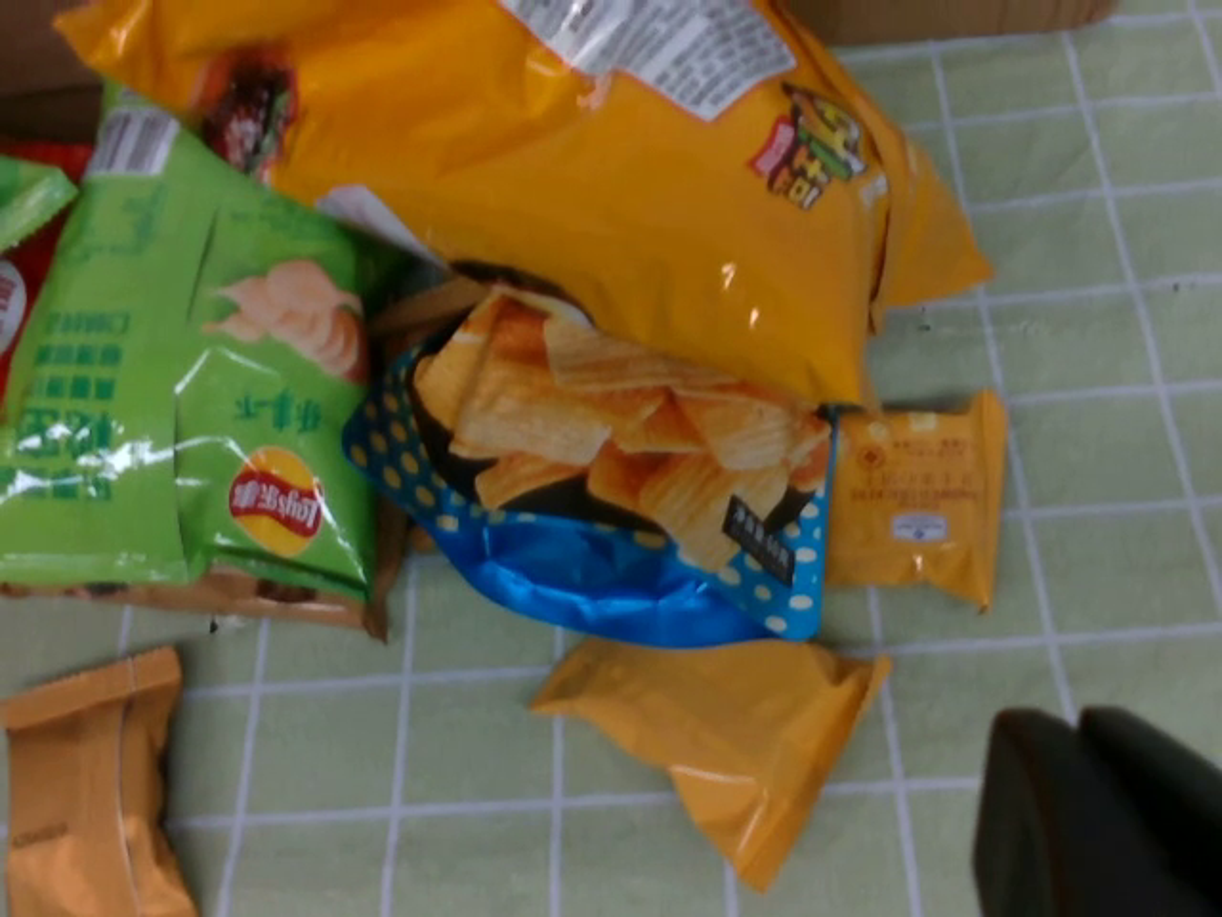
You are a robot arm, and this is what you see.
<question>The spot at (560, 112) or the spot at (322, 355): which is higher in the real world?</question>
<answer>the spot at (560, 112)</answer>
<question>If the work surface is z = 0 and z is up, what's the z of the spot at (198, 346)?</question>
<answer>approx. 71 mm</answer>
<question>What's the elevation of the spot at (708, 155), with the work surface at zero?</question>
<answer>approx. 136 mm</answer>
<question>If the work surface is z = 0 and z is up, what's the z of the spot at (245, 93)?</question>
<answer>approx. 113 mm</answer>
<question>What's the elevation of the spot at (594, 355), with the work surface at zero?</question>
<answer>approx. 69 mm</answer>
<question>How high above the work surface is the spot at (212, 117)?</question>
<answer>approx. 111 mm</answer>
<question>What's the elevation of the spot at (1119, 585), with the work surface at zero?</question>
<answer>approx. 0 mm</answer>
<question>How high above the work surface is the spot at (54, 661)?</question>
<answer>approx. 0 mm</answer>
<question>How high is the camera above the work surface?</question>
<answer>approx. 328 mm</answer>
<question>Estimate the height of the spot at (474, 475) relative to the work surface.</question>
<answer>approx. 66 mm</answer>
